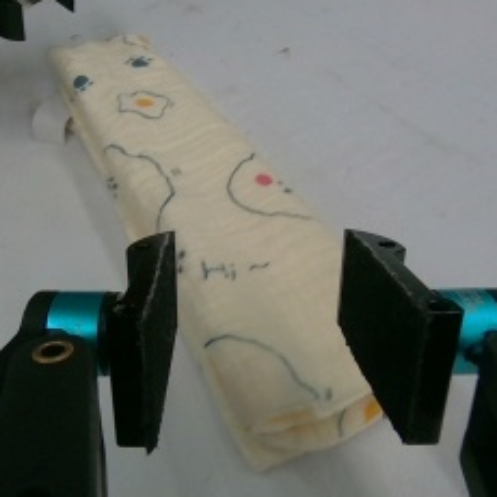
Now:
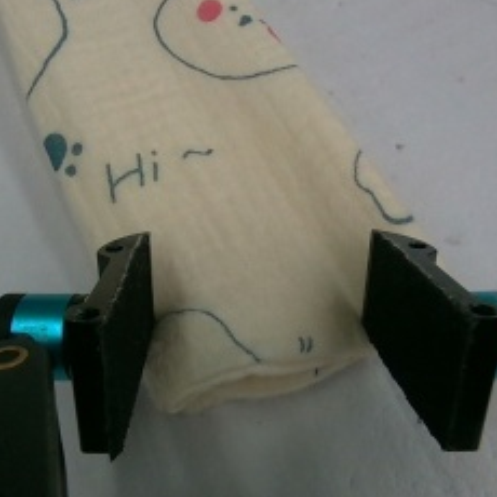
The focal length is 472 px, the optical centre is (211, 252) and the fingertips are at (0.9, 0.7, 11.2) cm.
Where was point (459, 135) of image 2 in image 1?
[443, 257]
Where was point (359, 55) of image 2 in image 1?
[365, 205]
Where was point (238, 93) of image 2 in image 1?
[283, 227]
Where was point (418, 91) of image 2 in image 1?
[410, 228]
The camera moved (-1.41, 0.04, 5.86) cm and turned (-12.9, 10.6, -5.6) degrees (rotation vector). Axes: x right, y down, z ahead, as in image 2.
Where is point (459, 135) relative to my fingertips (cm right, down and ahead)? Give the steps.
Same point in image 1: (443, 257)
Lens distortion: small
Without the rotation = (443, 257) rotated by (12.9, -10.6, 5.6) degrees = (349, 170)
Shift in x = 349 - 459 = -110 px
Pixels from centre = 349 - 211 = 138 px
Depth = (focal length * move right - pixels from centre * move ahead) / shift = (472 * (-1.41) - 138 * 5.86) / (-110) = (-665.52 - 808.68) / (-110) = -1474.2 / (-110) = 13.4 cm
Right of the camera = (x - centre x) * depth / focal length = (459 - 211) * 13.4 / 472 = 7.0 cm
Down from the camera = (y - centre y) * depth / focal length = (135 - 252) * 13.4 / 472 = -3.3 cm
Offset = (right, down, depth) - fingertips = (7.0, -3.3, 13.4) - (0.9, 0.7, 11.2) = (6.1, -4.0, 2.2) cm
Between the fingers? no
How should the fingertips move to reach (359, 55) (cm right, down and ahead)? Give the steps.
Same point in image 1: (365, 205)
Lens distortion: small
Without the rotation = (365, 205) rotated by (12.9, -10.6, 5.6) degrees = (286, 109)
Shift in x = 286 - 359 = -73 px
Pixels from centre = 286 - 211 = 75 px
Depth = (focal length * move right - pixels from centre * move ahead) / shift = (472 * (-1.41) - 75 * 5.86) / (-73) = (-665.52 - 439.5) / (-73) = -1105.02 / (-73) = 15.1 cm
Right of the camera = (x - centre x) * depth / focal length = (359 - 211) * 15.1 / 472 = 4.7 cm
Down from the camera = (y - centre y) * depth / focal length = (55 - 252) * 15.1 / 472 = -6.3 cm
Offset = (right, down, depth) - fingertips = (4.7, -6.3, 15.1) - (0.9, 0.7, 11.2) = (3.8, -7.0, 3.9) cm
Between the fingers? no
